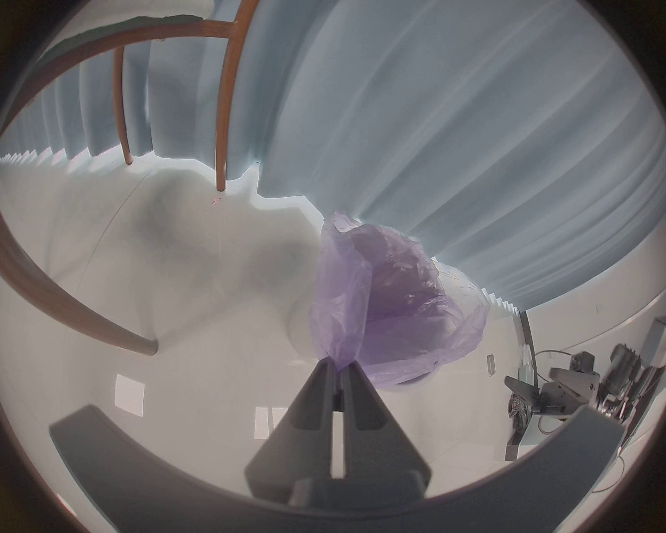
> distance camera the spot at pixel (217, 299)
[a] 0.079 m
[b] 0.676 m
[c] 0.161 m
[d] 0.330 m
[d]
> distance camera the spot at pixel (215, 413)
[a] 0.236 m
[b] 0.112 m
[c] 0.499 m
[a]
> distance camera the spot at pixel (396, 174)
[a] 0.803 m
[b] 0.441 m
[b]
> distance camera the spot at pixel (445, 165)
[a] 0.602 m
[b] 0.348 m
[b]
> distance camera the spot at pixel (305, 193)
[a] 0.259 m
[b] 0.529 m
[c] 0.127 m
[b]
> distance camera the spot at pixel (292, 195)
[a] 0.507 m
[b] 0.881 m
[a]
